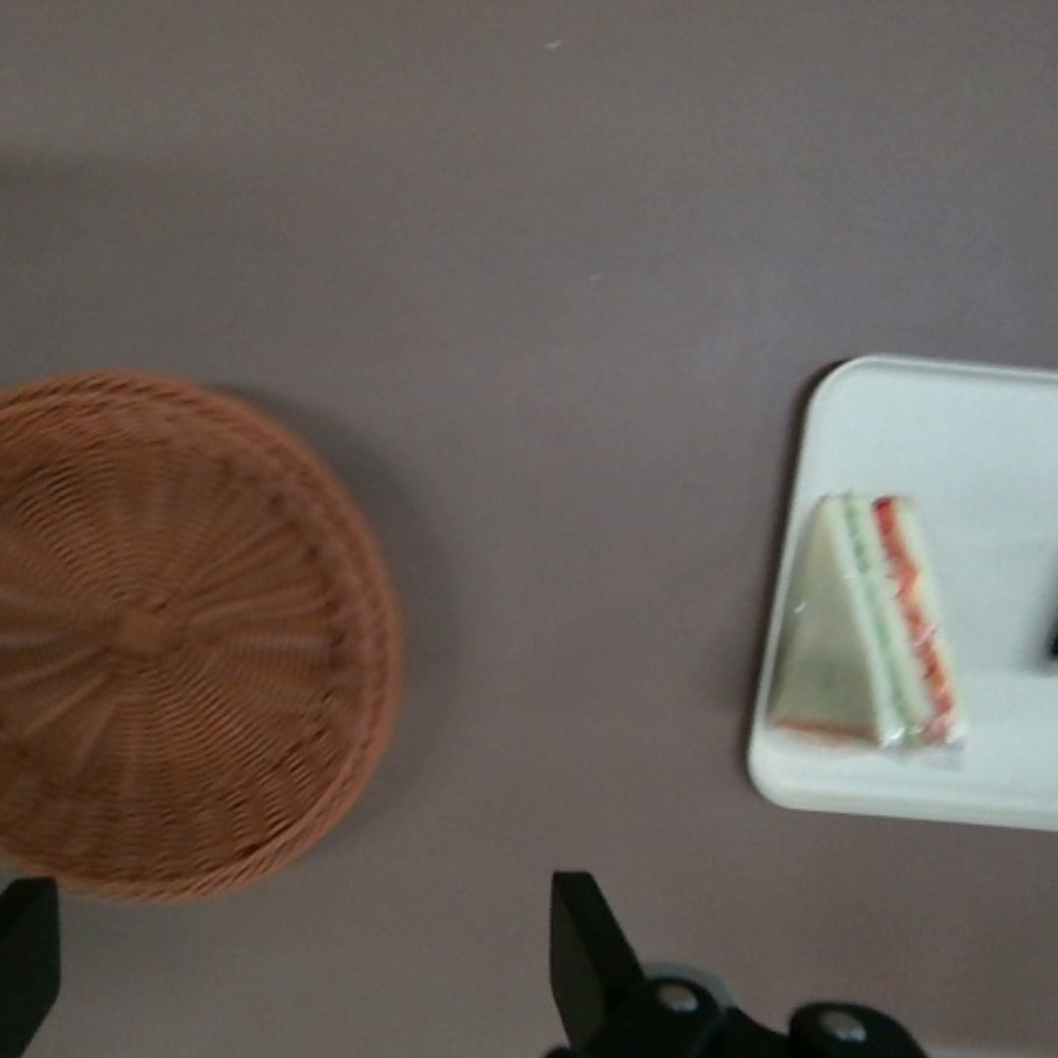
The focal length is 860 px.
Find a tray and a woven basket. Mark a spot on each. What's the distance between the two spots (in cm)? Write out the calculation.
Tray: pixel (1010, 457), depth ~ 47.6 cm
Woven basket: pixel (128, 629), depth ~ 49.2 cm
Gap in the image plane ~ 50.8 cm
Depth gap = 49.2 - 47.6 = 1.6 cm
Total distance = sqrt(gap in the image plane**2 + depth gap**2) = sqrt(50.8**2 + 1.6**2) = 50.8 cm
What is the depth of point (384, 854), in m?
0.532
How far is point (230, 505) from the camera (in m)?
0.475
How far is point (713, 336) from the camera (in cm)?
46.9
